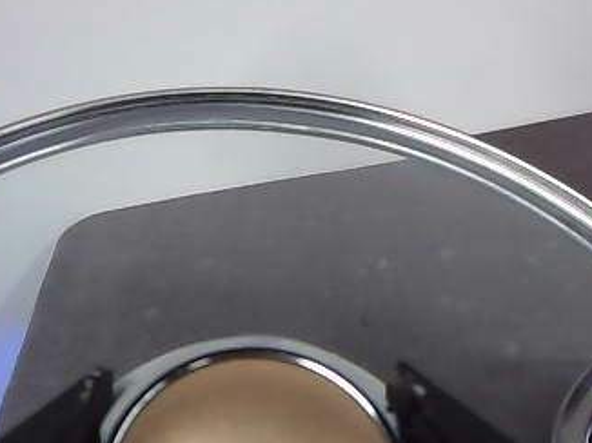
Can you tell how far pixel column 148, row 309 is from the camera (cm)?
81.8 centimetres
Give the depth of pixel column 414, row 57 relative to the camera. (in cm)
91.5 centimetres
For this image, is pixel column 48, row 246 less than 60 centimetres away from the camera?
No
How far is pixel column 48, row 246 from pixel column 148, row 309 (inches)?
9.6 inches
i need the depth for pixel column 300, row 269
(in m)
0.819 metres
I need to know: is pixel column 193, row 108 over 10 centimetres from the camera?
Yes
